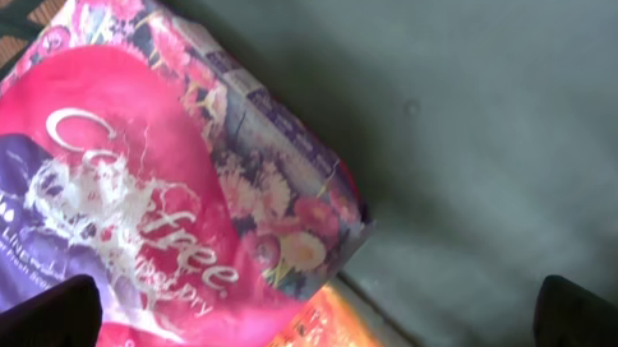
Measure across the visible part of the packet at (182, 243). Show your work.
Actual size ≈ 12.4 cm
Edge pixels: (3, 82), (279, 330)
Size in pixels = √((279 - 3)² + (330 - 82)²) = 371 px
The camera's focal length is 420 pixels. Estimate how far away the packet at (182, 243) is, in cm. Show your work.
Depth = focal length × actual size / size in pixels = 420 × 12.4 / 371 = 14.0 cm
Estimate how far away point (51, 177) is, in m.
0.131
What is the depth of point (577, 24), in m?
0.173
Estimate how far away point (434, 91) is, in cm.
18.2
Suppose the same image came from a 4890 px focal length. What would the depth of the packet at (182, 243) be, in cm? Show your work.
Depth = focal length × actual size / size in pixels = 4890 × 12.4 / 371 = 163.4 cm
